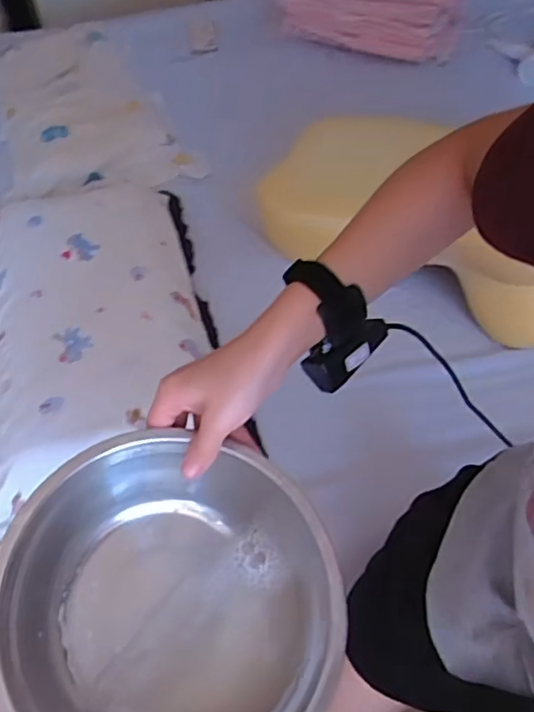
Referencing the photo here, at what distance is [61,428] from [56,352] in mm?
150

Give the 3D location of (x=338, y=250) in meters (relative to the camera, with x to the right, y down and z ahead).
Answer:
(0.052, -0.077, 0.434)

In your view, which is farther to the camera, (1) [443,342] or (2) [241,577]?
(1) [443,342]

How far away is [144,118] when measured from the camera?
1.416 meters

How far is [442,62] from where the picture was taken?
175.4 cm

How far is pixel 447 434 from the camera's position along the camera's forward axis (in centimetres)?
98.1

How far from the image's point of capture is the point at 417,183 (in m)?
0.430

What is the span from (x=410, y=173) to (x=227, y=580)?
329 millimetres

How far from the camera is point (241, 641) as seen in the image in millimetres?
431

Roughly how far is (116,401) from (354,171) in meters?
0.579

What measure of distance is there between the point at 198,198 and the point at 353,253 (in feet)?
3.255

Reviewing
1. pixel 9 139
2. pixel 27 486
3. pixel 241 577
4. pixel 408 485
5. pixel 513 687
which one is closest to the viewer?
pixel 513 687

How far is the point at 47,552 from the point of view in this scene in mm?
413

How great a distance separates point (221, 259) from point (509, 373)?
1.905ft

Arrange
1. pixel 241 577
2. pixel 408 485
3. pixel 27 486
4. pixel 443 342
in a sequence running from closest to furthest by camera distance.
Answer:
pixel 241 577
pixel 27 486
pixel 408 485
pixel 443 342

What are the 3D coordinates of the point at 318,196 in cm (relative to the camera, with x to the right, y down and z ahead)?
(8.8, -27.9, 103.7)

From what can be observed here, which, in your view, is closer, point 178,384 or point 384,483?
point 178,384

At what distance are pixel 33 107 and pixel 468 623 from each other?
162.8cm

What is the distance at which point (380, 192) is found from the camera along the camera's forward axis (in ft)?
1.431

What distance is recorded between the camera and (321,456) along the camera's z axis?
0.962m

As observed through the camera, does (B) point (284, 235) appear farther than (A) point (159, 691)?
Yes

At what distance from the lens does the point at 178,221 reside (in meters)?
1.262

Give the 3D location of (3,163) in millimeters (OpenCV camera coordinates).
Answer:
(-712, -522, 1540)
